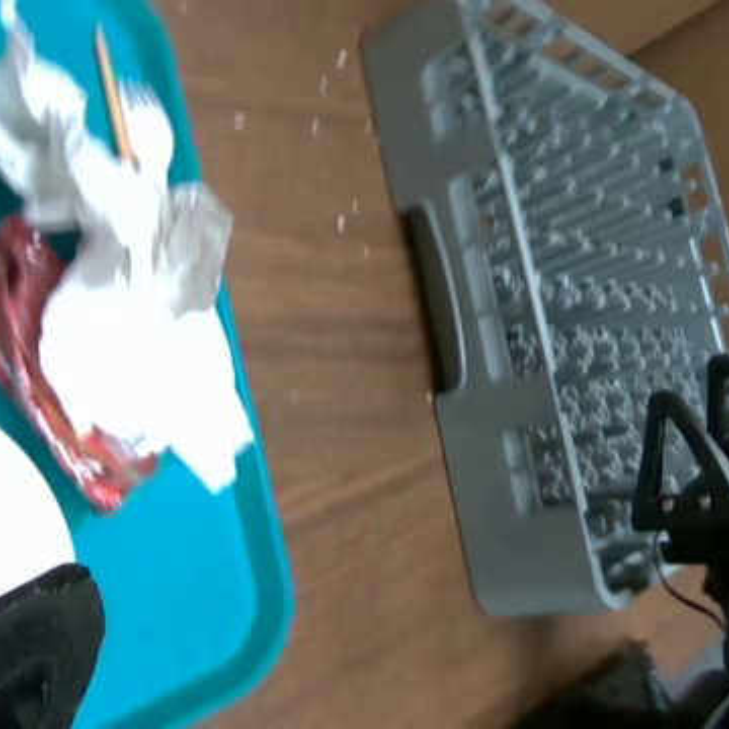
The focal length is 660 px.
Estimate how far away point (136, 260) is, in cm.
27.9
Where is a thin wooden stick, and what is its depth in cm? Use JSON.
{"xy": [100, 37], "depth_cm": 36.6}
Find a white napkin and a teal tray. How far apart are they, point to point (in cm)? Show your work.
White napkin: at (136, 363), depth ≈ 30.8 cm
Teal tray: at (185, 557), depth ≈ 33.8 cm
Gap across the image ≈ 10.1 cm
Depth gap = 33.8 − 30.8 = 3.0 cm
Straight-line distance = √(gap across the image² + depth gap²) = √(10.1² + 3.0²) = 10.5 cm
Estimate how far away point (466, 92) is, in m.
0.48
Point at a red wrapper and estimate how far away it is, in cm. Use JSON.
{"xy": [1, 274], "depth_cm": 28.7}
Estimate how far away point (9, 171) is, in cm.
28.5
